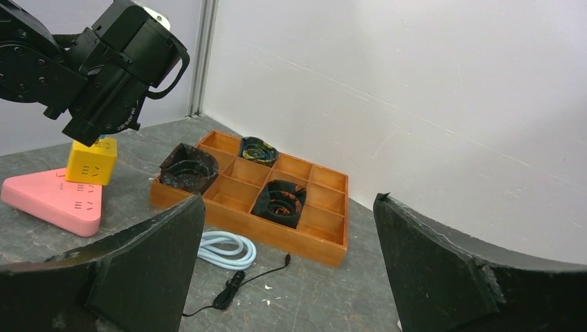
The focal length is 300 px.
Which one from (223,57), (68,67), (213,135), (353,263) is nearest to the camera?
(68,67)

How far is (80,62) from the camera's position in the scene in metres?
0.258

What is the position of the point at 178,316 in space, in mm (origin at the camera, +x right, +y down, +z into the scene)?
(-44, 58, 115)

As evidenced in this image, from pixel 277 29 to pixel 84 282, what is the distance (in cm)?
76.4

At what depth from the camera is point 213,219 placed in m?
0.510

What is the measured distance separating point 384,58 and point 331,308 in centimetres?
49.8

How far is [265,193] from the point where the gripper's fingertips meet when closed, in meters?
0.383

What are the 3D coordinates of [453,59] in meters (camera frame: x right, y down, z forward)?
(0.309, -0.205, 0.568)

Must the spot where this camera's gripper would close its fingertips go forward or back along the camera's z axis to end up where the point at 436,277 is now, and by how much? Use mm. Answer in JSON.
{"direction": "back", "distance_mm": 64}

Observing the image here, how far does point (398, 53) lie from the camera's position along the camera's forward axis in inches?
24.19

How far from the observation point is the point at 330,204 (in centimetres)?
64.6

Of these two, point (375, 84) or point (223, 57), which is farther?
point (223, 57)

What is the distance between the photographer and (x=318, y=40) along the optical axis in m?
0.692

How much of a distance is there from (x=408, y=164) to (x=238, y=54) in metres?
0.525

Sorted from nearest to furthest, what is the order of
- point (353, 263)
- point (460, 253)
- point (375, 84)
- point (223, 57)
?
1. point (460, 253)
2. point (353, 263)
3. point (375, 84)
4. point (223, 57)

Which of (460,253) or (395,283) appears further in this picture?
(395,283)

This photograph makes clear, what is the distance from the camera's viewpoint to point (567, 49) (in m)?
0.485

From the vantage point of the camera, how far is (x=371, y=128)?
26.95 inches

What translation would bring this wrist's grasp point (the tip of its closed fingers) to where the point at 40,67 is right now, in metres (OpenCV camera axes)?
(-0.194, -0.094, 0.081)

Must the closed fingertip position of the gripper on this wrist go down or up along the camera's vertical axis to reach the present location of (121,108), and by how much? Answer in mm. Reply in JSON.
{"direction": "up", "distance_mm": 72}

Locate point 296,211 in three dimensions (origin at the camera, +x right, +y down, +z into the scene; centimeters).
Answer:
(0.8, 7.8, 52.4)

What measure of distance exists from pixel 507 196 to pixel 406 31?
1.257 ft

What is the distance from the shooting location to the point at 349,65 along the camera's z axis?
671 millimetres

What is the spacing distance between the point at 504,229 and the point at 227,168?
1.883 feet

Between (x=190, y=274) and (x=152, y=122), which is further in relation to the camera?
(x=152, y=122)

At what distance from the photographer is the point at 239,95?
2.789 feet

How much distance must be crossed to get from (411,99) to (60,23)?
2.308ft
